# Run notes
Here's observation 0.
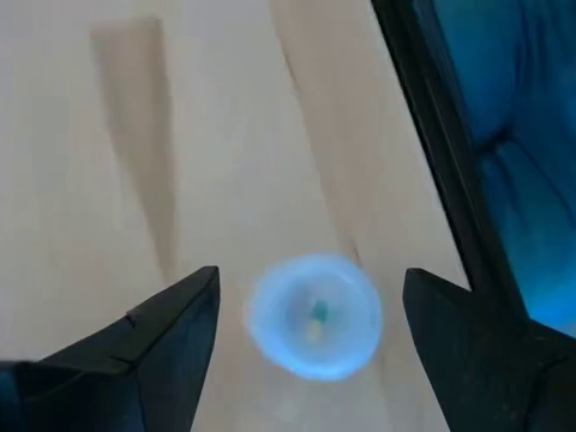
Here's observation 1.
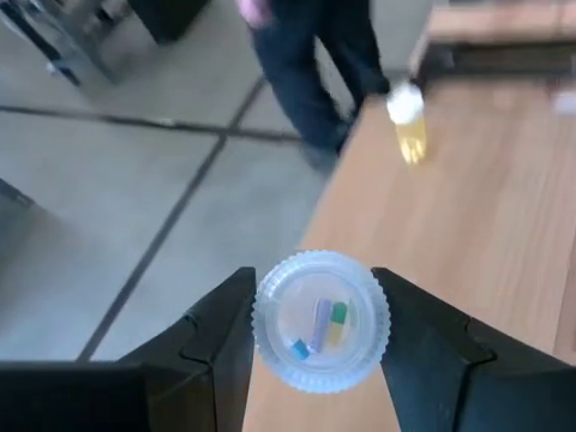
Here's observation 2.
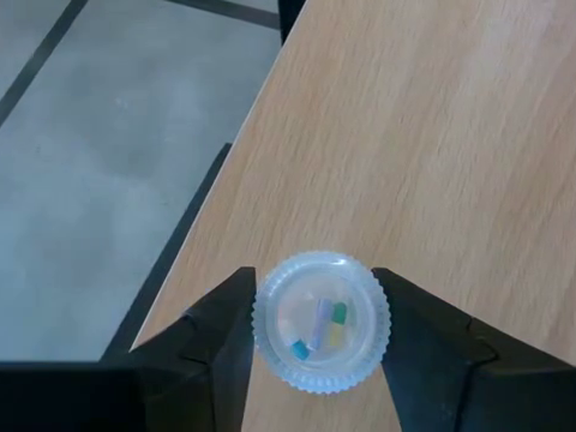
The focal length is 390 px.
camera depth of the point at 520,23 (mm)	179
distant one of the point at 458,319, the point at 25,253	point at 25,253
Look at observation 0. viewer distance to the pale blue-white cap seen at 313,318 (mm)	161
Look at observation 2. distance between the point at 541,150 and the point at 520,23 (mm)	66
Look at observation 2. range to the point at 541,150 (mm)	159
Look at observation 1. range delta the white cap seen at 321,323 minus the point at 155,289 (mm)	-1596
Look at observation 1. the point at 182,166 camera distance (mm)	2072
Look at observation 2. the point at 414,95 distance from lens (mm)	172
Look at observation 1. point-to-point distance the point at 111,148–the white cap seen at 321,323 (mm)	2662
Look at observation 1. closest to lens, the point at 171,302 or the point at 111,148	point at 171,302
